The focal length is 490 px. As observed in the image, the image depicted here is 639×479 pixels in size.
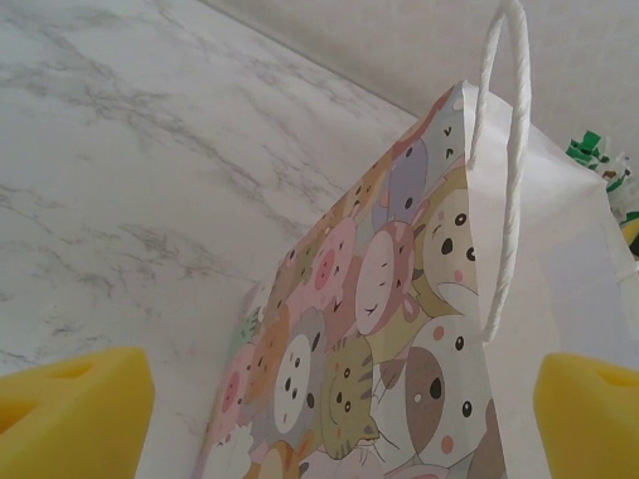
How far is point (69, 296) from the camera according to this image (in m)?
0.351

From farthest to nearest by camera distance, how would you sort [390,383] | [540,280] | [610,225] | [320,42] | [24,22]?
[320,42] → [24,22] → [540,280] → [610,225] → [390,383]

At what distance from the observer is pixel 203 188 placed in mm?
457

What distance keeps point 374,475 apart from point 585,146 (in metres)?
0.399

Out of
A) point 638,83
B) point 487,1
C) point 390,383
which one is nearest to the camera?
point 390,383

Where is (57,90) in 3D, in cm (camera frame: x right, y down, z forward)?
(-22.4, -12.8, 42.3)

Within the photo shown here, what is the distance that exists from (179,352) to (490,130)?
27.1 cm

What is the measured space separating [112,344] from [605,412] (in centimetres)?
34.0

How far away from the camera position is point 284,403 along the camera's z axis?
255 millimetres

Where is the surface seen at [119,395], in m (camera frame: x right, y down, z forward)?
(-0.034, 0.026, 0.085)

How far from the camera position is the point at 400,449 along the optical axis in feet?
0.541

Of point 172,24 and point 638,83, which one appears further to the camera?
point 638,83

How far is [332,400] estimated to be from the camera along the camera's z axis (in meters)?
0.213

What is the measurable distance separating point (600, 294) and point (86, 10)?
0.508 m

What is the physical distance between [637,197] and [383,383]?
1.365 ft

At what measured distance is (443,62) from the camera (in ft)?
2.228

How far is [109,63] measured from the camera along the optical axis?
0.465 meters

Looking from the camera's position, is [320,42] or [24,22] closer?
[24,22]

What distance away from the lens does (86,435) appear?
0.075 m

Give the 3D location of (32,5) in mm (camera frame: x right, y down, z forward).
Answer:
(-263, -214, 449)

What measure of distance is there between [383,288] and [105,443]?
145 millimetres

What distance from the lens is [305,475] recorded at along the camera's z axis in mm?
211

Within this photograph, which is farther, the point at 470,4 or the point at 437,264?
the point at 470,4
